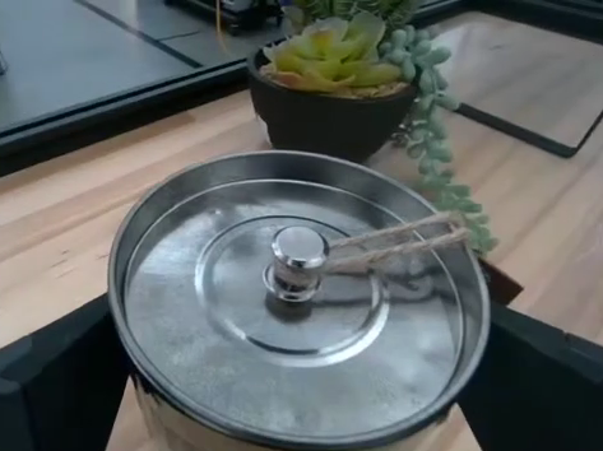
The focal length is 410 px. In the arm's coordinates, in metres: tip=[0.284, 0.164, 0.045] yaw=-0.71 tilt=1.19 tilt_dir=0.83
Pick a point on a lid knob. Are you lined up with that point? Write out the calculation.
Lid knob: at (298, 243)
Where the gripper would land if lowered vertically: (287, 305)
Error right in the image ≈ -0.002 m
Error up in the image ≈ -0.006 m (measured in the arm's xy plane; from this camera angle, the point appears above the landing spot)
Image right, in the arm's axes = (cos(yaw), sin(yaw)) = (cos(-0.71), sin(-0.71)) = (0.758, -0.652)
Image up, in the arm's axes = (-sin(yaw), cos(yaw)) = (0.652, 0.758)
Move = error right * image right + error up * image up = -0.002 * (0.758, -0.652) + (-0.006) * (0.652, 0.758) = (-0.005, -0.003) m
New position = tip + move = (0.284, 0.164) + (-0.005, -0.003) = (0.279, 0.161) m
Distance to move = sqrt((-0.005)^2 + (-0.003)^2) = 0.006 m
Lined up (within 0.02 m)? 0.006 < 0.02, so yes
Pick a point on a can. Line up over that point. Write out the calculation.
Can: at (320, 368)
Where the gripper would land if lowered vertically: (287, 305)
Error right in the image ≈ 0.003 m
Error up in the image ≈ -0.028 m
Image right, in the arm's axes = (cos(yaw), sin(yaw)) = (cos(-0.71), sin(-0.71)) = (0.758, -0.652)
Image up, in the arm's axes = (-sin(yaw), cos(yaw)) = (0.652, 0.758)
Move = error right * image right + error up * image up = 0.003 * (0.758, -0.652) + (-0.028) * (0.652, 0.758) = (-0.016, -0.023) m
New position = tip + move = (0.284, 0.164) + (-0.016, -0.023) = (0.268, 0.141) m
Distance to move = sqrt((-0.016)^2 + (-0.023)^2) = 0.028 m
Lined up before moving (within 0.02 m)? 0.028 >= 0.02, so no
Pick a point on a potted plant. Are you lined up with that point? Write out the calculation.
Potted plant: at (346, 82)
Where the gripper would land if lowered vertically: (287, 305)
Error right in the image ≈ 0.038 m
Error up in the image ≈ 0.135 m
Image right, in the arm's axes = (cos(yaw), sin(yaw)) = (cos(-0.71), sin(-0.71)) = (0.758, -0.652)
Image up, in the arm's axes = (-sin(yaw), cos(yaw)) = (0.652, 0.758)
Move = error right * image right + error up * image up = 0.038 * (0.758, -0.652) + 0.135 * (0.652, 0.758) = (0.117, 0.078) m
New position = tip + move = (0.284, 0.164) + (0.117, 0.078) = (0.401, 0.242) m
Distance to move = sqrt(0.117^2 + 0.078^2) = 0.141 m
Lined up (within 0.02 m)? 0.141 >= 0.02, so no
